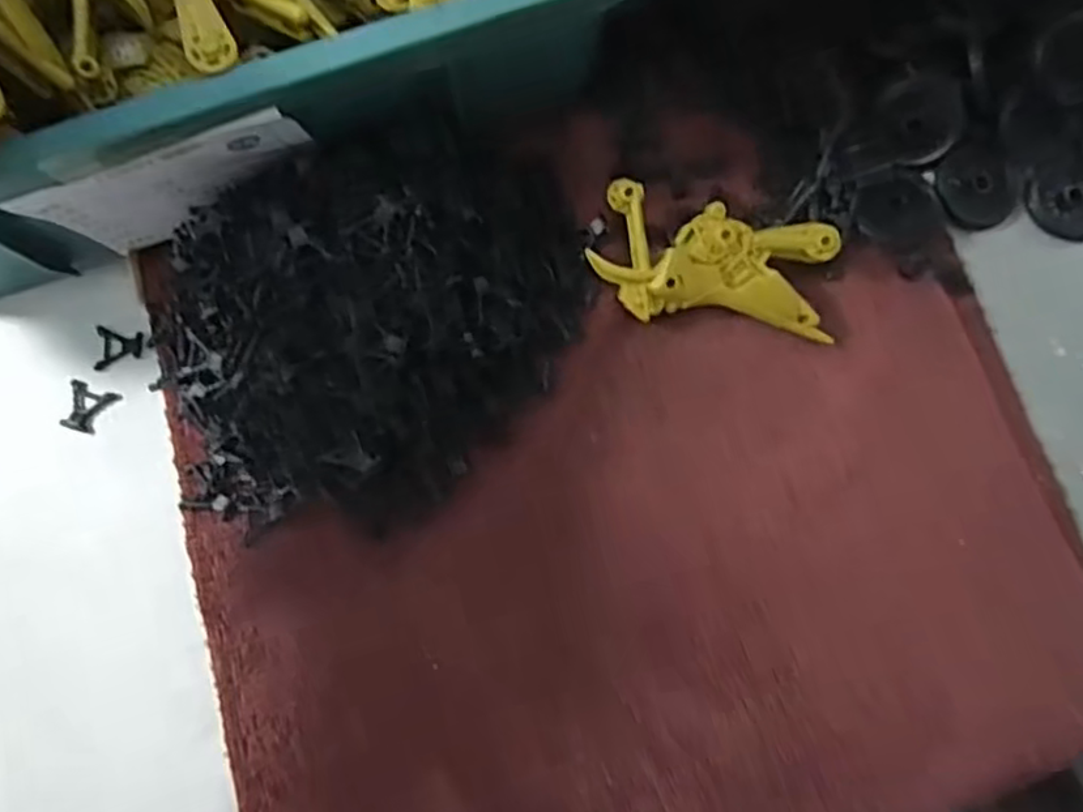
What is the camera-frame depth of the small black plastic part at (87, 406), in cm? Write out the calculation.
Opposite edges: (70, 381), (121, 399)
Physical span parallel to the image plane ≈ 2.4 cm
Span in pixels = √((121 - 70)² + (399 - 381)²) = 54 px
Focal length ≈ 780 px
Depth = focal length · physical span / span in pixels = 780 · 2.4 / 54 = 34.7 cm
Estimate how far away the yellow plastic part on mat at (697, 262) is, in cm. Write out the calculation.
Opposite edges: (587, 262), (817, 313)
Physical span parallel to the image plane ≈ 10.0 cm
Span in pixels = √((817 - 587)² + (313 - 262)²) = 236 px
Depth = focal length · physical span / span in pixels = 780 · 10.0 / 236 = 33.1 cm
